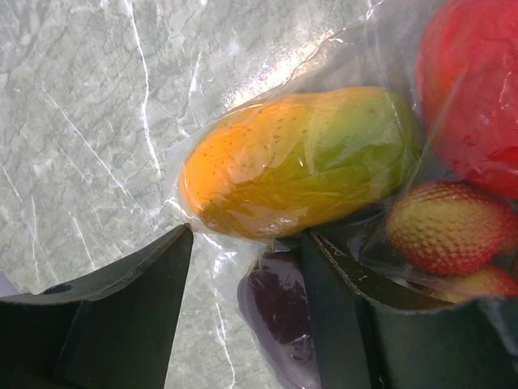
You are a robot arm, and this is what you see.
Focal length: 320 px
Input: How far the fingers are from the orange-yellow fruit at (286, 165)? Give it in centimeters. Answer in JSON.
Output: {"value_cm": 4.4}
